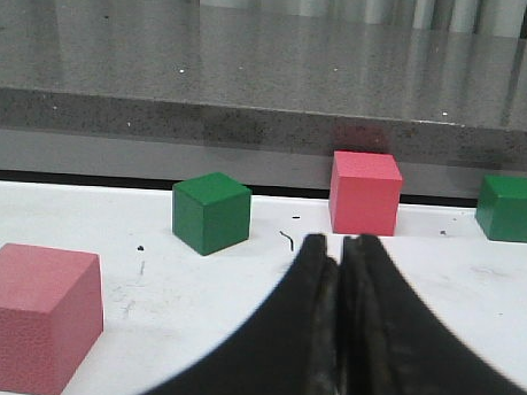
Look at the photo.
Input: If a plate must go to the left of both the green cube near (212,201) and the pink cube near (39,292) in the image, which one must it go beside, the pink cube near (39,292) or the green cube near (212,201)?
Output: The pink cube
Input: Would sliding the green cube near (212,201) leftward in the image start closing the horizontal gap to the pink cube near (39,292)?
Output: Yes
